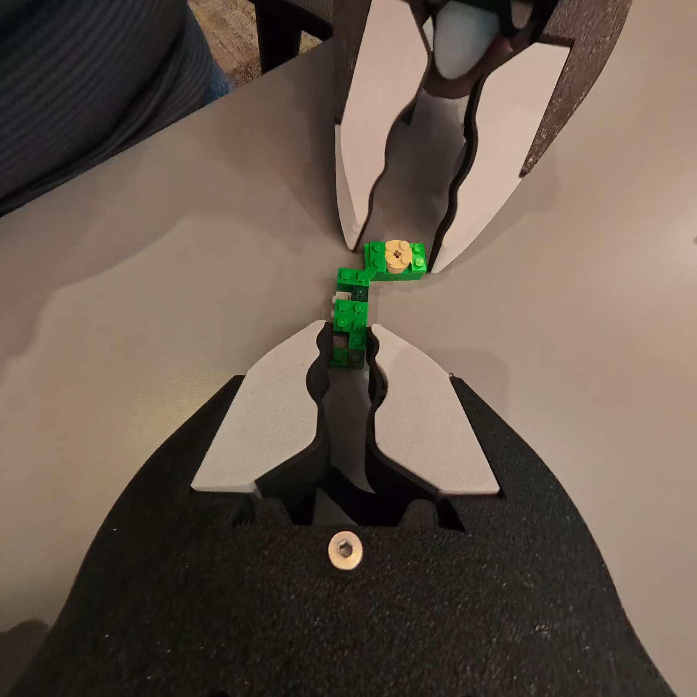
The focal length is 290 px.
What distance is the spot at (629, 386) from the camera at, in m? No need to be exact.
0.16 metres

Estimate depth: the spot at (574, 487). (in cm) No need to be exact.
15 centimetres

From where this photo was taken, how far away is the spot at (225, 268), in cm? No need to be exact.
16 centimetres

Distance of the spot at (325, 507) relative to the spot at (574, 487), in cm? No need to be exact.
13 centimetres

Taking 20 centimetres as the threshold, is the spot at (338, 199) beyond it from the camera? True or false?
false

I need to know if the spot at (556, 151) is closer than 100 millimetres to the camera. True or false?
false

